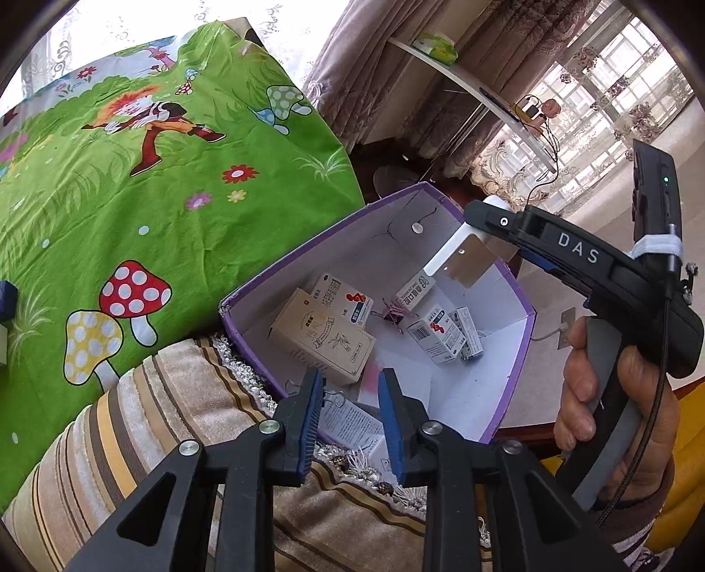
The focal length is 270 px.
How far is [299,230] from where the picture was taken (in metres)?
0.229

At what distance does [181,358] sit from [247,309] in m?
0.075

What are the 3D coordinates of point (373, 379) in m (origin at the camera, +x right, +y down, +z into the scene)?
(0.027, 0.079, 0.279)

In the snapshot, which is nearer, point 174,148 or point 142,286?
point 142,286

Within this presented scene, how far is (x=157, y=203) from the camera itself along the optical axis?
0.188 metres

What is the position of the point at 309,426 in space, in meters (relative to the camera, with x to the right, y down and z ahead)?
(-0.012, 0.040, 0.082)

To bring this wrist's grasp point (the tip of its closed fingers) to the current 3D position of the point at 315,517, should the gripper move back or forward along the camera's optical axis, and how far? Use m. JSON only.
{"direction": "back", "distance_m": 0.041}

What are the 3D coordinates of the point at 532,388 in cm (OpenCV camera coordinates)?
(75.1, 34.3, 88.4)

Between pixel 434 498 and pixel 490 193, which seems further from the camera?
pixel 490 193

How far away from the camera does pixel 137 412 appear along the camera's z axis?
0.097 m

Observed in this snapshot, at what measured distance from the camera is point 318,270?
0.296 meters

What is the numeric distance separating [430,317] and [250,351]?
23.5cm

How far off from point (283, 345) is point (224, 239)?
11.2 centimetres

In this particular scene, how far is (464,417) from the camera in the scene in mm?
281

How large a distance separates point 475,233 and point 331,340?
6.34 inches

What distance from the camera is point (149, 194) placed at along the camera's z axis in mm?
187

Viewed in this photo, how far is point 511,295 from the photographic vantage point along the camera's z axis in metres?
0.332

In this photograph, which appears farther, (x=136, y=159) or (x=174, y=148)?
(x=174, y=148)

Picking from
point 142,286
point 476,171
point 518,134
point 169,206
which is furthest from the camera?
point 476,171

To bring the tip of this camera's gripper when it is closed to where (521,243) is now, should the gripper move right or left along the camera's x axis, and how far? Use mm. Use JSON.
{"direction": "right", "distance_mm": 85}

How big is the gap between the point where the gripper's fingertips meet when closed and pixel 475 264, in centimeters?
12.7

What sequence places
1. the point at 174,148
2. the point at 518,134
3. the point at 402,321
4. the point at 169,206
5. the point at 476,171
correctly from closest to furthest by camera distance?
the point at 169,206 < the point at 174,148 < the point at 402,321 < the point at 518,134 < the point at 476,171

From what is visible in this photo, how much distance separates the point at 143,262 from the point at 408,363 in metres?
0.285

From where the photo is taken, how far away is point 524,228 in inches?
4.17

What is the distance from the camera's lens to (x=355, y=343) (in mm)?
269

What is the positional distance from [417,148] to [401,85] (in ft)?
1.682

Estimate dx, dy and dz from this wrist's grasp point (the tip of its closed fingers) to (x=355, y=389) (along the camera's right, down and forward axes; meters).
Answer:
(0.008, 0.053, 0.139)
